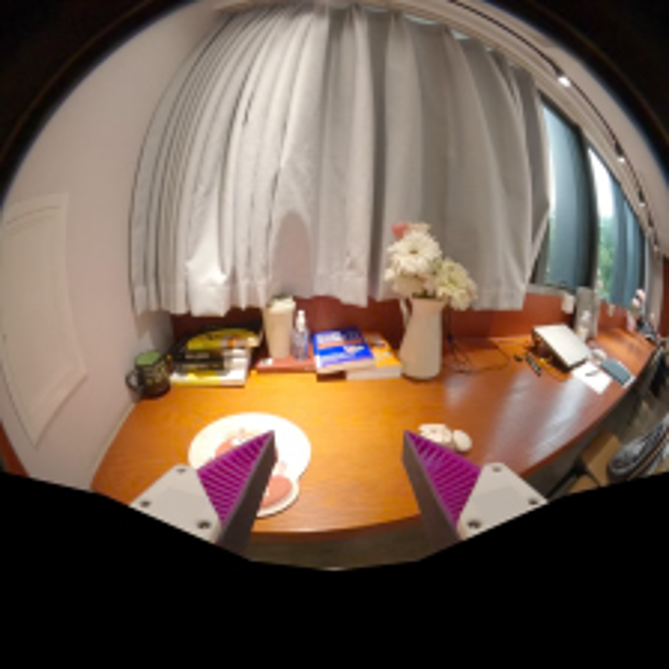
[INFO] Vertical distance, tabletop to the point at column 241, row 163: 0.533 m
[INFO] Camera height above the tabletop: 0.365 m
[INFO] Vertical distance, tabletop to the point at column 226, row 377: 0.024 m
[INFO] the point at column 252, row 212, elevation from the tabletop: 0.410 m
